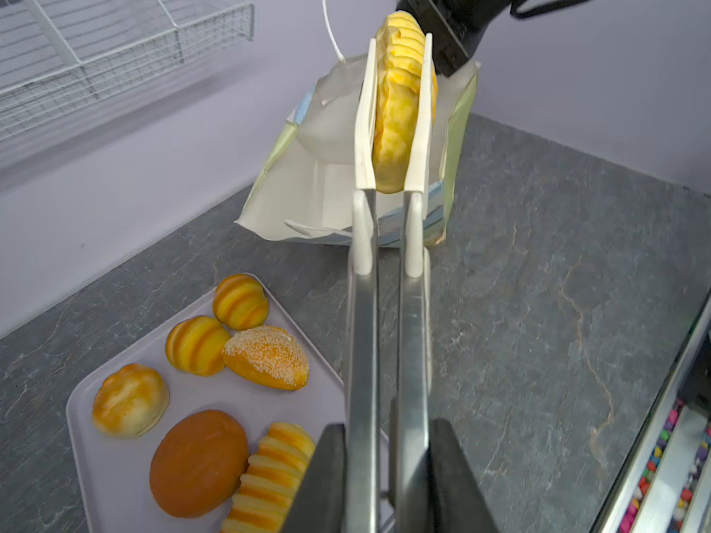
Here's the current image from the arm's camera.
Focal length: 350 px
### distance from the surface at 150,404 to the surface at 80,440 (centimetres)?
about 9.9 cm

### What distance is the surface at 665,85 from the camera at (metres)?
about 0.525 m

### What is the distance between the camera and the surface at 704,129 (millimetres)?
about 520 mm

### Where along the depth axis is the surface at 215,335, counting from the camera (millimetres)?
about 476 mm

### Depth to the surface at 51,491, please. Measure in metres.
about 0.432 m

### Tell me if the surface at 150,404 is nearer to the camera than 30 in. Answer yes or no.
yes

